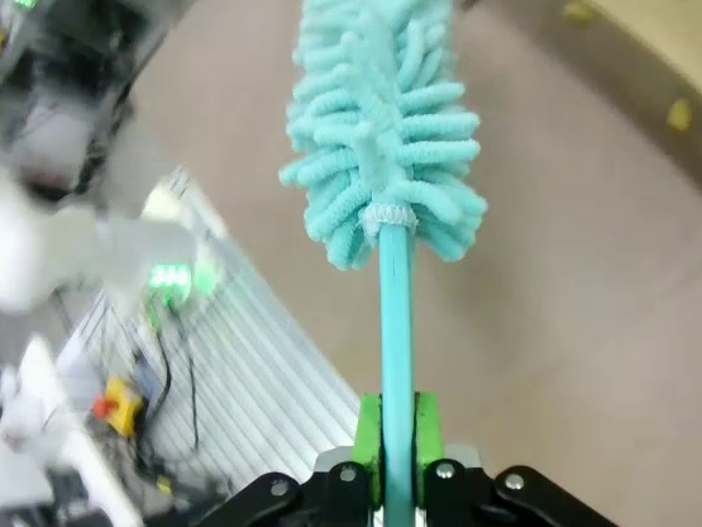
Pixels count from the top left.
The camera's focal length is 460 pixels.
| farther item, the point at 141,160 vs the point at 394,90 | point at 141,160 |
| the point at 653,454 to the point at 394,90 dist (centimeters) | 43.0 |
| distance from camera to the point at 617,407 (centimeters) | 37.6 |
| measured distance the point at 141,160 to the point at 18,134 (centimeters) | 65.3 |
